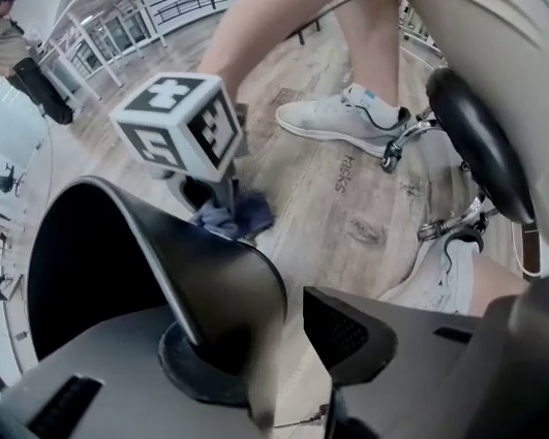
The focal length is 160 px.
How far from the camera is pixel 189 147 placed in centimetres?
9.1

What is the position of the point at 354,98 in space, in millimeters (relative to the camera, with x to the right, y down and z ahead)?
(154, -234, 234)

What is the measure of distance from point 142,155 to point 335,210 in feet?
1.00

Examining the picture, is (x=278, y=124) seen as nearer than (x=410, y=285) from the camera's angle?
No

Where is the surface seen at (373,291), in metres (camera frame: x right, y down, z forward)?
(0.185, 0.138, 0.250)

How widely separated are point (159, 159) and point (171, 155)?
2.0cm

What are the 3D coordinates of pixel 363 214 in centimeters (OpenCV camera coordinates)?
(18.0, -0.9, 28.9)

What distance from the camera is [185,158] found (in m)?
0.10

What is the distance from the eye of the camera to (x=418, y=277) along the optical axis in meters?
0.20

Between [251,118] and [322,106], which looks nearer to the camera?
[322,106]

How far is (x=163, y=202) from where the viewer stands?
32.9cm

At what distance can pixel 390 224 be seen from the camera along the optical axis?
279 mm

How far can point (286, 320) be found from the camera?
25.2 centimetres

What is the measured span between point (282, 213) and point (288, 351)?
26.1 centimetres

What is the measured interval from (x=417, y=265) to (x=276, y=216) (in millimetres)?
296

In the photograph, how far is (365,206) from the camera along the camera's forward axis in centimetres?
29.3

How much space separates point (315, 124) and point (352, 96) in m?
0.10

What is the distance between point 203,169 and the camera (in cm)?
11.6

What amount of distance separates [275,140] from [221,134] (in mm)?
271

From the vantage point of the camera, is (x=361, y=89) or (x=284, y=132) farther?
(x=284, y=132)

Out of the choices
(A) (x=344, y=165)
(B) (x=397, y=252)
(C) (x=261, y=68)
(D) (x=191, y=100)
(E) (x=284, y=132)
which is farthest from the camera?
(C) (x=261, y=68)

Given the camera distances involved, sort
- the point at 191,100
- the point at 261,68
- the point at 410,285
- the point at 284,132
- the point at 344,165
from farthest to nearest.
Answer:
1. the point at 261,68
2. the point at 284,132
3. the point at 344,165
4. the point at 410,285
5. the point at 191,100

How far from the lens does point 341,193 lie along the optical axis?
304 mm
